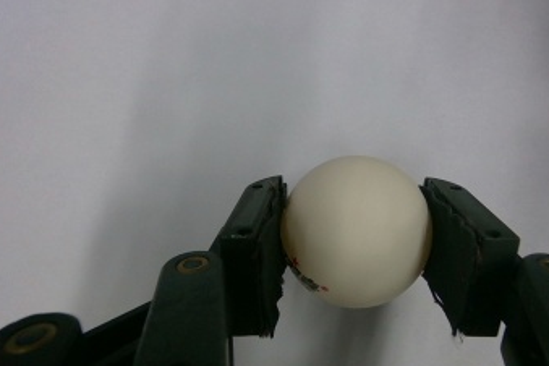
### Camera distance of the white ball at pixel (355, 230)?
Approx. 6.8 centimetres

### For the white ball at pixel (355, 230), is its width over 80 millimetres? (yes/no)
No

